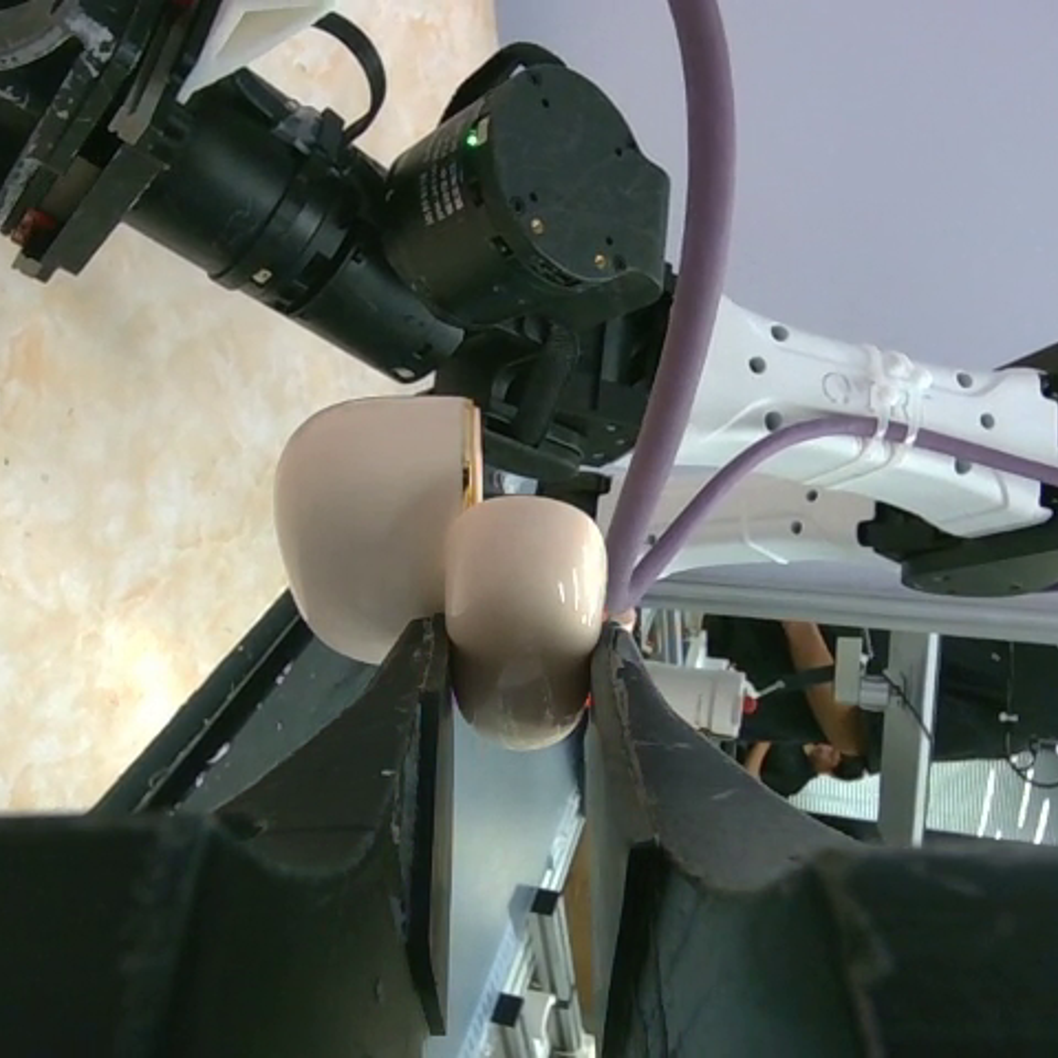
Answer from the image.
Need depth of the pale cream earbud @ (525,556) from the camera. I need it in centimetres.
12.2
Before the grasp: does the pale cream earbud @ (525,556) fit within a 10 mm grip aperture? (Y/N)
N
